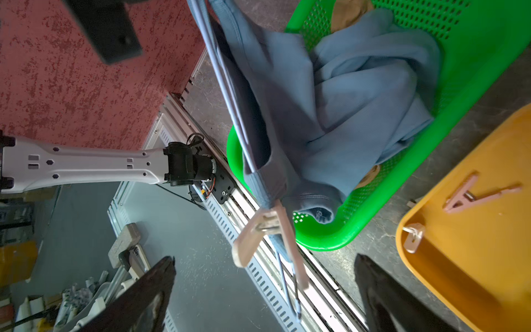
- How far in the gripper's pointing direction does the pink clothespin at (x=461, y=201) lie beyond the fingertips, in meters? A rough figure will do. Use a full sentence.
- The forward distance from the fingertips along the gripper's axis to the pink clothespin at (x=461, y=201) is 0.15 meters.
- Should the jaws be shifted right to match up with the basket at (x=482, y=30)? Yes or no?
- Yes
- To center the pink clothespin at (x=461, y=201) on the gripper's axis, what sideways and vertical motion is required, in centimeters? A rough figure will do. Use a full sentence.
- Aligning the claw with the pink clothespin at (x=461, y=201) in the tool frame takes 28 centimeters to the right and 7 centimeters down.
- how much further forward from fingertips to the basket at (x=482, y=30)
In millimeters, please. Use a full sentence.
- The approach depth from the fingertips to the basket at (x=482, y=30) is about 204 millimeters.
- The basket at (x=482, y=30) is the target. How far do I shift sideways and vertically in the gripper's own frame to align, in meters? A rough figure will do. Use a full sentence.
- In the gripper's frame, pointing the fingers straight at the basket at (x=482, y=30) calls for a shift of 0.26 meters to the right and 0.12 meters up.
